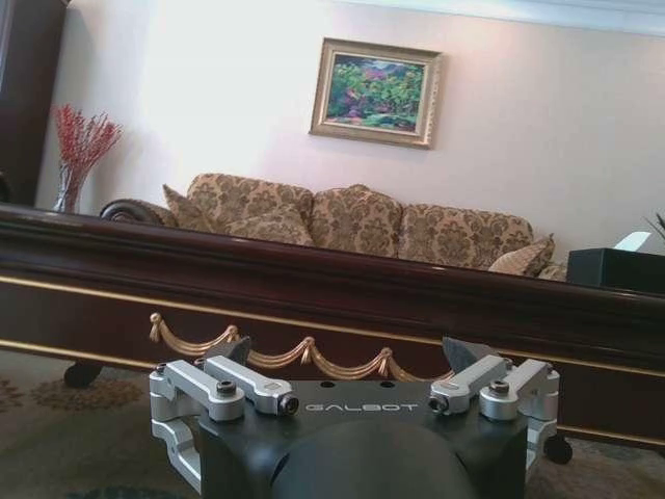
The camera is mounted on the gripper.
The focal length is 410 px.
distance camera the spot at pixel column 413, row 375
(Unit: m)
0.55 m
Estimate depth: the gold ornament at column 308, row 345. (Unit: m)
0.56 m
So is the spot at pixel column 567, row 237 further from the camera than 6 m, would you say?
no
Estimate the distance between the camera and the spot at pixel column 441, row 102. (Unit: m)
2.66 m
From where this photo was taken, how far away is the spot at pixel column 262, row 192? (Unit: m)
2.37 m
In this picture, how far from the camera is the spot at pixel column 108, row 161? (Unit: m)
2.73 m
